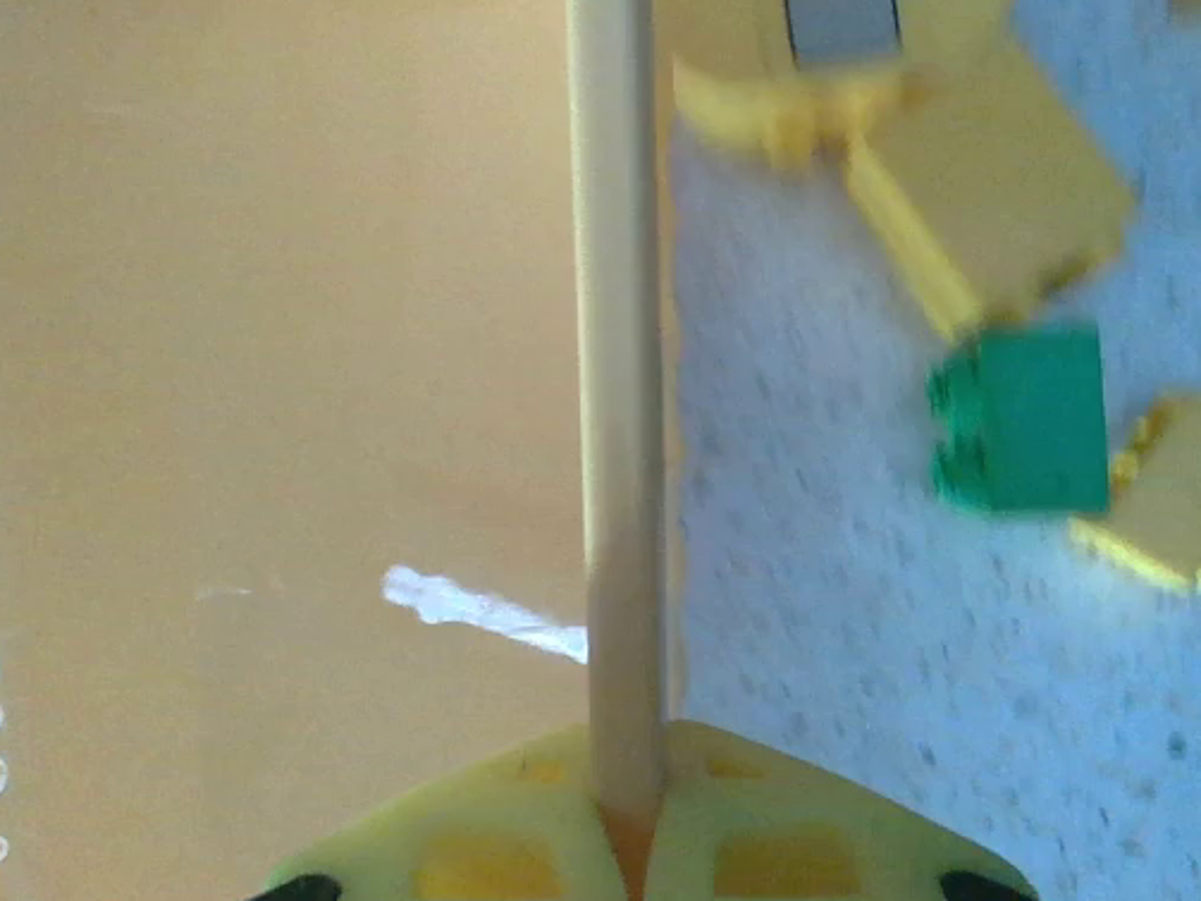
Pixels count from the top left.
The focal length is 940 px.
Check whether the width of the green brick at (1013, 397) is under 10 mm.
No

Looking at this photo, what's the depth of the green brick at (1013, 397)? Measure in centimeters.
15.5

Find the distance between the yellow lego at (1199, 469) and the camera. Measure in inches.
6.5

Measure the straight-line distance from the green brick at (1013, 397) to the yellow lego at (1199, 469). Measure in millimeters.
42

